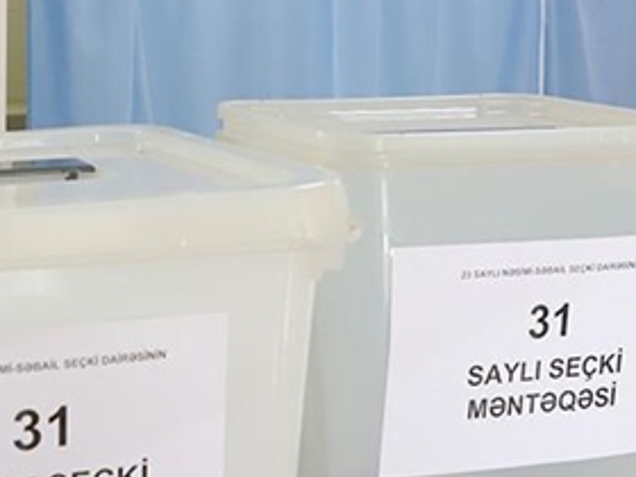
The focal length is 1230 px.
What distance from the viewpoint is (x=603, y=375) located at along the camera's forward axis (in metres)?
0.95

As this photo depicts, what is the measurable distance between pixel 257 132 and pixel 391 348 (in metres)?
0.22

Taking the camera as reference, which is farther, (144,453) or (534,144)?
(534,144)

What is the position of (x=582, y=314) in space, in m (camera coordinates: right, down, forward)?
(0.19, 0.05, 0.93)

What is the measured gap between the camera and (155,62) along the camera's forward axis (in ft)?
6.87

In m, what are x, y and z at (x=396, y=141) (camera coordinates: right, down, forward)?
(0.05, -0.07, 0.84)

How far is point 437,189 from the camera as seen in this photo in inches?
34.0

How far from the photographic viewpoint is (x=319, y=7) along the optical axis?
2.34 m

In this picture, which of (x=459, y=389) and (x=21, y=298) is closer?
(x=21, y=298)

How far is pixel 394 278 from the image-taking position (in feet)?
2.82

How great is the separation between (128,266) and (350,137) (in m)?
0.23

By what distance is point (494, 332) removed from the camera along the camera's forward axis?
0.90 metres

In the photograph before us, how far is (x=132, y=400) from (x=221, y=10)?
5.11 ft

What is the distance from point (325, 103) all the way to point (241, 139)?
0.44ft

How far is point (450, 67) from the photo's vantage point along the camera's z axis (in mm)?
2674

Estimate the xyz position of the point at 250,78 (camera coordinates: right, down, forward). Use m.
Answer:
(-0.12, -0.29, 2.24)

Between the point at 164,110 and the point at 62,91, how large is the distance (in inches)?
8.8

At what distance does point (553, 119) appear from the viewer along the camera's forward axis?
1150 mm

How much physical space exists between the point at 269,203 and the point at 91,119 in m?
1.34

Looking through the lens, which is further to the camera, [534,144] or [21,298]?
[534,144]

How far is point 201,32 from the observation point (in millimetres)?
2135
